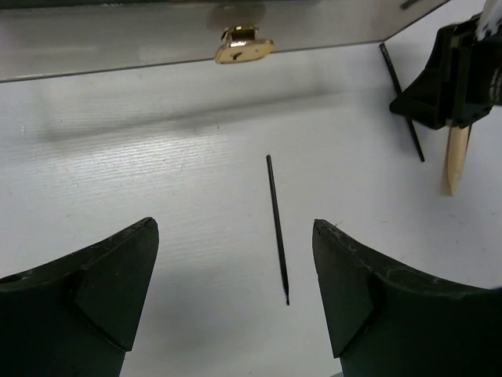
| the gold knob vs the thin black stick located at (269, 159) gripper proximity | gold knob |
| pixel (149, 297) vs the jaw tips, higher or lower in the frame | lower |
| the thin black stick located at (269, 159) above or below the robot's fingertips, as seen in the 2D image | above |
